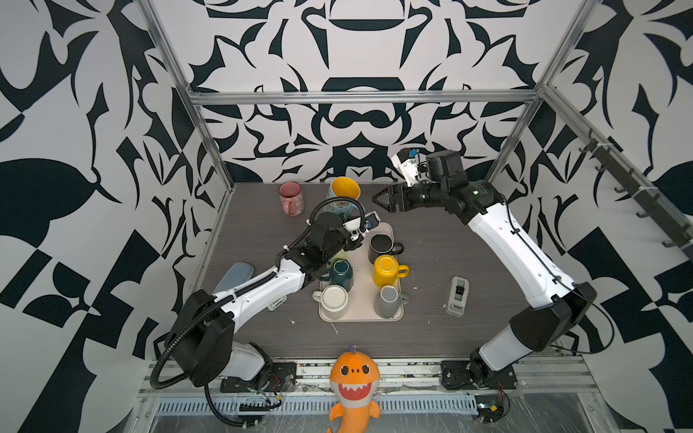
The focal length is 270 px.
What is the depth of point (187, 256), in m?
0.97
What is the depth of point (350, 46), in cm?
84.0
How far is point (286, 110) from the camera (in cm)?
101.0
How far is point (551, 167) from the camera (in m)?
0.91
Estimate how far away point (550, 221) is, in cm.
90.5
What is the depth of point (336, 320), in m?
0.84
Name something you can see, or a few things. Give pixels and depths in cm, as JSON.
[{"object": "white cream mug", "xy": [333, 299], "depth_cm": 81.9}, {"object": "grey mug", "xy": [387, 302], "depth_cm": 79.1}, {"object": "yellow mug", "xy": [387, 271], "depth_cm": 85.9}, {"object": "black mug", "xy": [381, 244], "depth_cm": 92.4}, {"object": "dark green mug", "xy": [340, 272], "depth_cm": 83.8}, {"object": "aluminium frame rail", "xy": [194, 97], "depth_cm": 94.3}]
